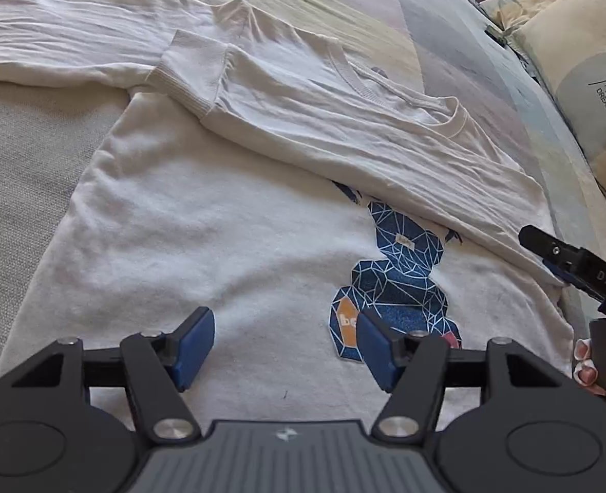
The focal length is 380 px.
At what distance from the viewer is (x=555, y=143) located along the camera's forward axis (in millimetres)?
619

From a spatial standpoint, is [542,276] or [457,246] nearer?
[457,246]

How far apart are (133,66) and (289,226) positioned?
0.145m

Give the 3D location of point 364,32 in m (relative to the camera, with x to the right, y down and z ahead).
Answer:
(0.081, -0.268, 0.425)

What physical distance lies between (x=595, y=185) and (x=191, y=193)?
839 millimetres

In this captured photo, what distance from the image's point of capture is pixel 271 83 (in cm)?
27.2

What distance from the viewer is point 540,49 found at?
2.766 ft

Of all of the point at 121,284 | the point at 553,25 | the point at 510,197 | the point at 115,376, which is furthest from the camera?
the point at 553,25

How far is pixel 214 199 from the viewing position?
0.207 m

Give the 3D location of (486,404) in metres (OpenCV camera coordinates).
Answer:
(0.036, 0.031, 0.065)

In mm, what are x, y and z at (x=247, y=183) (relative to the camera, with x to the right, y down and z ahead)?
(-33, -37, 225)

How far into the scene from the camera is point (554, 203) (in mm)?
463

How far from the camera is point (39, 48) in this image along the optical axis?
0.188 m

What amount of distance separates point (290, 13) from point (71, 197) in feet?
1.084

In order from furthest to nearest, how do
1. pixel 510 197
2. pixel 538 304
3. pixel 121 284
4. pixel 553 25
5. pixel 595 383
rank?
1. pixel 553 25
2. pixel 510 197
3. pixel 538 304
4. pixel 595 383
5. pixel 121 284

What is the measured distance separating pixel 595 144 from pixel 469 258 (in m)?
0.720

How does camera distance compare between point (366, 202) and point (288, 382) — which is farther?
point (366, 202)

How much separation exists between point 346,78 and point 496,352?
0.316 meters

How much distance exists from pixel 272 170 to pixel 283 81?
0.087 meters

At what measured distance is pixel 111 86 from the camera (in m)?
0.203

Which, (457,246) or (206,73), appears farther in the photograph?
(457,246)

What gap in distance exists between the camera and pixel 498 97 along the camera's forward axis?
548mm

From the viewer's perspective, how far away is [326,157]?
0.828 ft
